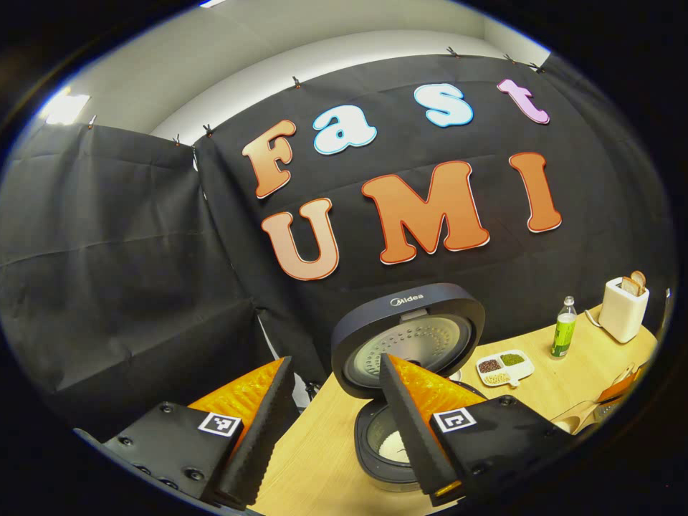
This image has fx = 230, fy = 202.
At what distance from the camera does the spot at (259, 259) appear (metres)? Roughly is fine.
roughly 0.99 m
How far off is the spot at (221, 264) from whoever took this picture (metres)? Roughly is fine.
roughly 0.94 m
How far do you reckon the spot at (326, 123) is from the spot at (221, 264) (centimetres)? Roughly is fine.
roughly 83 cm
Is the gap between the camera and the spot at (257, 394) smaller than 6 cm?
no
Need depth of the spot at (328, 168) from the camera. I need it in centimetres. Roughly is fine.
roughly 78 cm
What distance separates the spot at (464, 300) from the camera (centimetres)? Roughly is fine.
roughly 24 cm
